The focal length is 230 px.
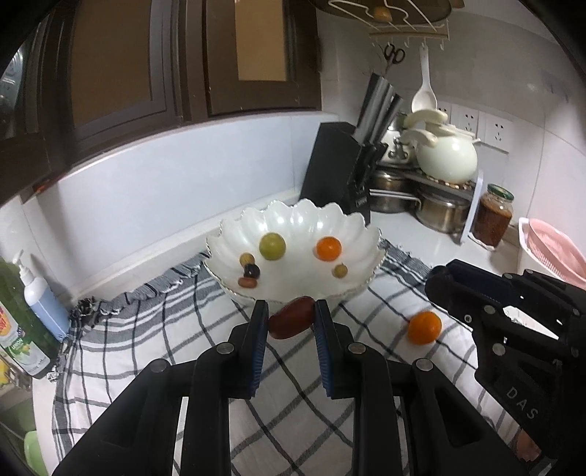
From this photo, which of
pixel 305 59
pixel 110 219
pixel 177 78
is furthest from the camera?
pixel 305 59

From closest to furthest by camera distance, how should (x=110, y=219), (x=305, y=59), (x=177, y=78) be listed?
(x=110, y=219), (x=177, y=78), (x=305, y=59)

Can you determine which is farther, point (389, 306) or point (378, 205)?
point (378, 205)

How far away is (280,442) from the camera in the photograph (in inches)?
6.50

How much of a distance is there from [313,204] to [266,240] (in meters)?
0.14

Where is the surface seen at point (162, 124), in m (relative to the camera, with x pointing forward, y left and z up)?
(0.386, 0.286, 0.278)

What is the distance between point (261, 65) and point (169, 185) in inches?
14.90

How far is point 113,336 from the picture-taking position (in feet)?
0.86

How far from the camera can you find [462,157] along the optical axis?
343 mm

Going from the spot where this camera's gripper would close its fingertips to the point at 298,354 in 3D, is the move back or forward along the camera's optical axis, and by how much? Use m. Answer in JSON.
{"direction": "forward", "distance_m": 0.127}

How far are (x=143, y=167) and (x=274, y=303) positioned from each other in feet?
1.02

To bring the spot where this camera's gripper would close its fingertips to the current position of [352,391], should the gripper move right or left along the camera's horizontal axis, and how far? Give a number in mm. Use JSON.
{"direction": "right", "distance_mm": 22}

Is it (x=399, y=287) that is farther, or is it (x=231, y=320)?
(x=399, y=287)

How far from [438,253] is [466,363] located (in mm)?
263

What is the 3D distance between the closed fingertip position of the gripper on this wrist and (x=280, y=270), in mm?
253

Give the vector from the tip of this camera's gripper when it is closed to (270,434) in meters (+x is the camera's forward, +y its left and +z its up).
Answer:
(0.043, 0.020, -0.155)

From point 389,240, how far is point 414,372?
0.43 meters

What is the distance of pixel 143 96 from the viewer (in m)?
0.33

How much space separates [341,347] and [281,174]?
493mm

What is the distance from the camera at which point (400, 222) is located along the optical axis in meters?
0.52

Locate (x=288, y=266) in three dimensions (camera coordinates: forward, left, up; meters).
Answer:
(0.392, 0.004, -0.029)

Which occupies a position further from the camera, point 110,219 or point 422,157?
point 422,157

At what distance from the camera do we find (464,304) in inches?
3.51

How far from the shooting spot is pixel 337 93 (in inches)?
20.76

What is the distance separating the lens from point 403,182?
0.50 meters

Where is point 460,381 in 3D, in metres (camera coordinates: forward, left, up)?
(0.185, -0.214, -0.167)

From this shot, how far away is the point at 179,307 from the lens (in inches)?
12.79
